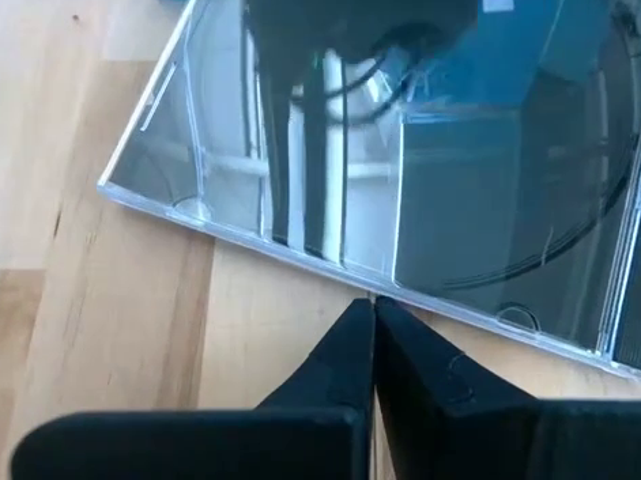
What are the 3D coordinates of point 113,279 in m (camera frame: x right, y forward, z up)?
(-0.049, 0.105, -0.009)

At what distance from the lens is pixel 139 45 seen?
5.08 inches

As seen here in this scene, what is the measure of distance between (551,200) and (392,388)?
0.210 feet

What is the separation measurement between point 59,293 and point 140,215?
0.026 meters

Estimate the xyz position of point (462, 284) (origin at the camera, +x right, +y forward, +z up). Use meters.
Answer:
(0.033, 0.103, -0.011)

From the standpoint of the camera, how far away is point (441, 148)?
0.372 ft

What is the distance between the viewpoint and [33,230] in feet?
0.366

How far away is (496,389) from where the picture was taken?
0.062 meters

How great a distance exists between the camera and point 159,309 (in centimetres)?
10.3

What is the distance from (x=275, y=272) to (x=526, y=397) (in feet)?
0.201

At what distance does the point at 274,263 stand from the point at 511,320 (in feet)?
0.185

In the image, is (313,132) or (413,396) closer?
(413,396)

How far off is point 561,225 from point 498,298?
2.5 centimetres

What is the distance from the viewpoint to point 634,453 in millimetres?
35

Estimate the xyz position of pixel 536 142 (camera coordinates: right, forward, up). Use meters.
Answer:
(0.056, 0.113, 0.025)

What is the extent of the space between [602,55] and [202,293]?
0.125 m

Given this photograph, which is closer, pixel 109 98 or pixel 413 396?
pixel 413 396

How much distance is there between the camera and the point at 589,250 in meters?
0.105

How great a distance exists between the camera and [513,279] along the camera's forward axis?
103 millimetres

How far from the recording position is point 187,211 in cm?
11.0
